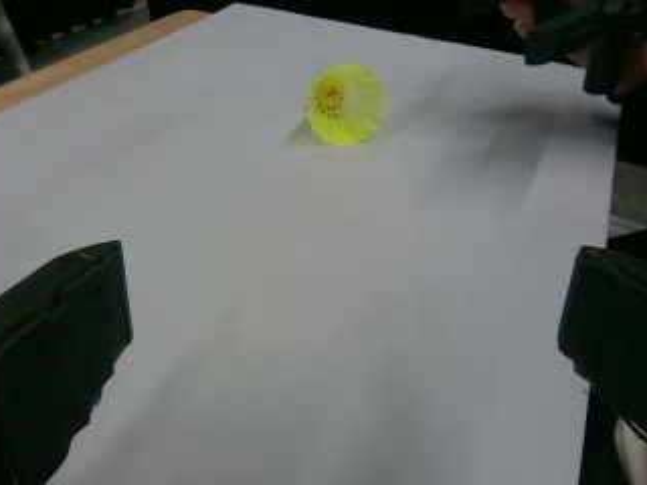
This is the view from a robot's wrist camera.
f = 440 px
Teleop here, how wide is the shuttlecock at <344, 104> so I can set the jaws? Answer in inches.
The shuttlecock at <344, 104>: about 2.5in.
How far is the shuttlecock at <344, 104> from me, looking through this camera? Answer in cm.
Depth: 35.6cm.
